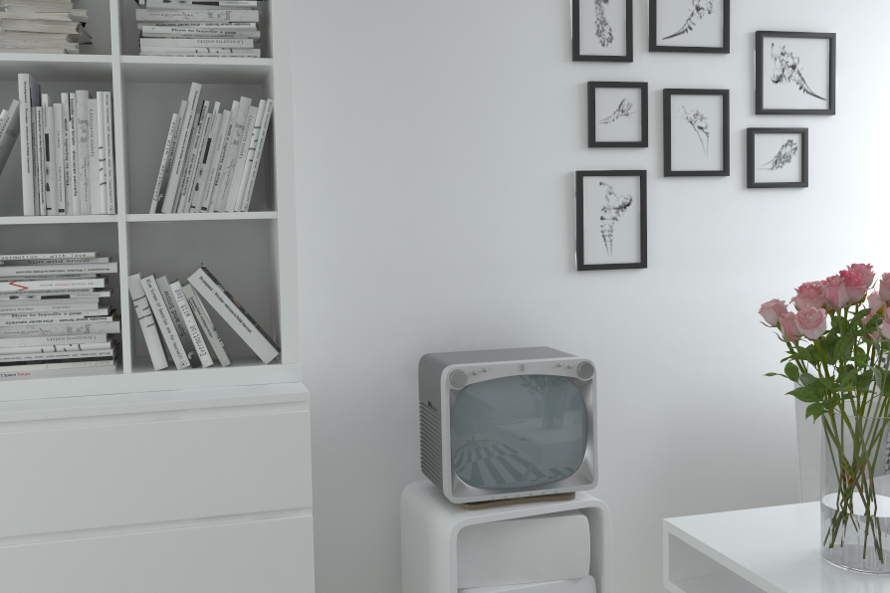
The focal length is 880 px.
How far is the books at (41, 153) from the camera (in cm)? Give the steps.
Opposite edges: (40, 106), (41, 215)
Real size: about 26.6 cm
Size in pixels = sqrt((41 - 40)^2 + (215 - 106)^2) = 109 px
Distance = focal length * real size / size in pixels = 880 * 26.6 / 109 = 214.8 cm
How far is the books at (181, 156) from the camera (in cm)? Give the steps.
Opposite edges: (197, 83), (166, 213)
Real size: about 34.4 cm
Size in pixels = sqrt((197 - 166)^2 + (213 - 83)^2) = 134 px
Distance = focal length * real size / size in pixels = 880 * 34.4 / 134 = 225.9 cm
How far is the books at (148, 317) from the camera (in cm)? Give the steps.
Opposite edges: (131, 274), (162, 370)
Real size: about 25.2 cm
Size in pixels = sqrt((162 - 131)^2 + (370 - 274)^2) = 101 px
Distance = focal length * real size / size in pixels = 880 * 25.2 / 101 = 219.6 cm
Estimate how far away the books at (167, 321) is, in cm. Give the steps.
Opposite edges: (145, 276), (184, 368)
Real size: about 25.2 cm
Size in pixels = sqrt((184 - 145)^2 + (368 - 276)^2) = 100 px
Distance = focal length * real size / size in pixels = 880 * 25.2 / 100 = 221.8 cm
